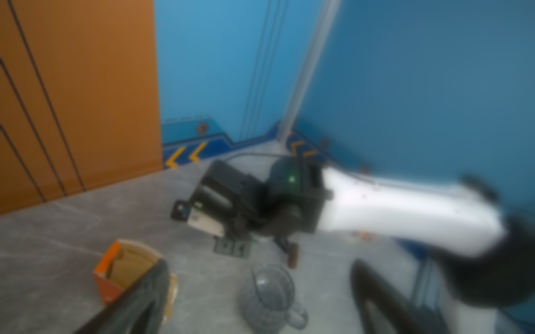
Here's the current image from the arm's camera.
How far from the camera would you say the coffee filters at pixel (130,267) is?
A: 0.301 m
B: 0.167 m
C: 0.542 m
A
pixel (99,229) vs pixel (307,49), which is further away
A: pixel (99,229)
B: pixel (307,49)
B
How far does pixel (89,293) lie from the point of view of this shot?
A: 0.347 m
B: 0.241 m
A
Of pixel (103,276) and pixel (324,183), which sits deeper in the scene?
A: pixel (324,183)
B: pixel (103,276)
B
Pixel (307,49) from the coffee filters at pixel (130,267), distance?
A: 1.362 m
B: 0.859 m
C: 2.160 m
B
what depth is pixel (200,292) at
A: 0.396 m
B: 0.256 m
A
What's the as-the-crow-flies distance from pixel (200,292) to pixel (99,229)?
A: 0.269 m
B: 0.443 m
A
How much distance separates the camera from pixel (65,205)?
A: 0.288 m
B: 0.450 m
B
